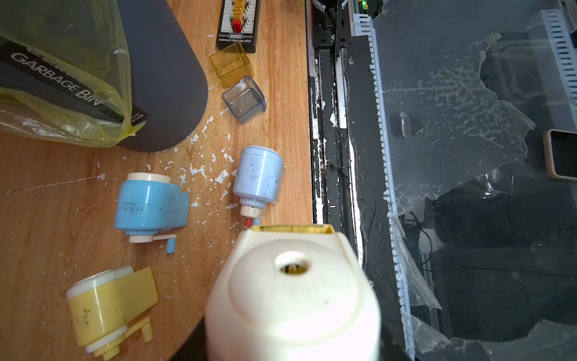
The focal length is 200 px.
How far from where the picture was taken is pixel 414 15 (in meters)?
0.390

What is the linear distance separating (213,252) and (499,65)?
0.585m

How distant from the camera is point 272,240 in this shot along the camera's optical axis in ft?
0.253

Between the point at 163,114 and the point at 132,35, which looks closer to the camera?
the point at 132,35

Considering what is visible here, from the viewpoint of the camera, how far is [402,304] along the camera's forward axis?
293mm

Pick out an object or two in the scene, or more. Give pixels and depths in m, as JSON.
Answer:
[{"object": "shavings", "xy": [199, 170], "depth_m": 0.331}, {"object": "cream-and-yellow sharpener", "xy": [293, 300], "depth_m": 0.055}]

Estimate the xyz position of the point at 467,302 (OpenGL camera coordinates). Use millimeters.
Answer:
(255, -175, -294)

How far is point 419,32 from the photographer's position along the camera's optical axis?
0.383m

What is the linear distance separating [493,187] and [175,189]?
0.491m

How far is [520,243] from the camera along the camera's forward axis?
1.020ft

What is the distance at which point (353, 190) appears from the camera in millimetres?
325

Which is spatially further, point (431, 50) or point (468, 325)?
point (431, 50)

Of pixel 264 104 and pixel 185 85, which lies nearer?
pixel 185 85

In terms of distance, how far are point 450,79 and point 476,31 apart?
0.384 feet

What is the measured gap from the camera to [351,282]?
0.203ft

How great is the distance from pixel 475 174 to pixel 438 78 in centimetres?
17.1

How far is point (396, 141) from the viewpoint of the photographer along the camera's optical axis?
0.341m

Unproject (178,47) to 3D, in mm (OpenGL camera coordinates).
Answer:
(-144, 150, -255)
